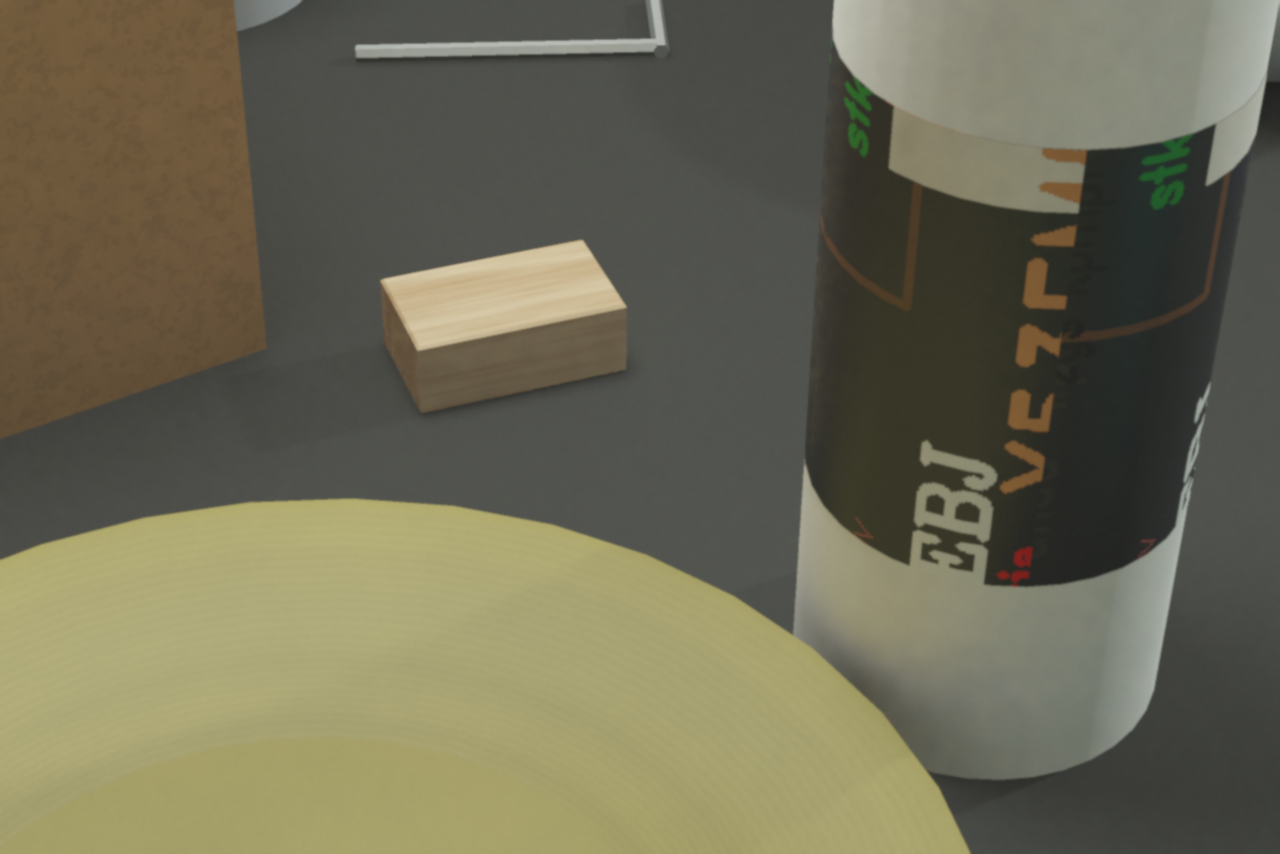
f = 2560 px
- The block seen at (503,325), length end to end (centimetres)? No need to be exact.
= 5
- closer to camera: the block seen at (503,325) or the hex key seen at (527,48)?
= block
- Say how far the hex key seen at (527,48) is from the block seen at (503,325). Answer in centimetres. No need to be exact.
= 13
